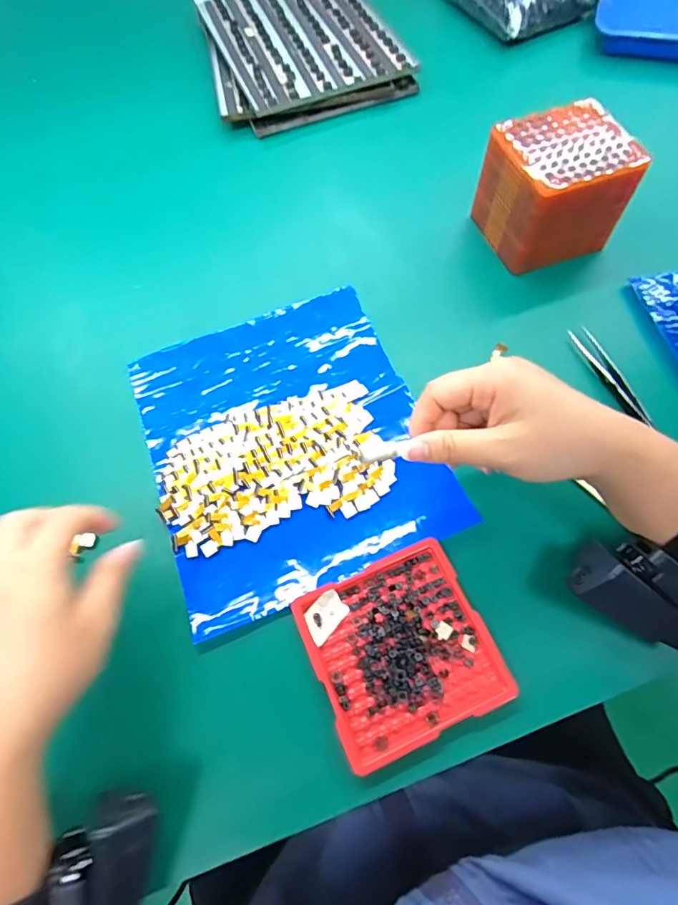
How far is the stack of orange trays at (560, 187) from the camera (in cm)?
41.4
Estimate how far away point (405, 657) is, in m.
0.292
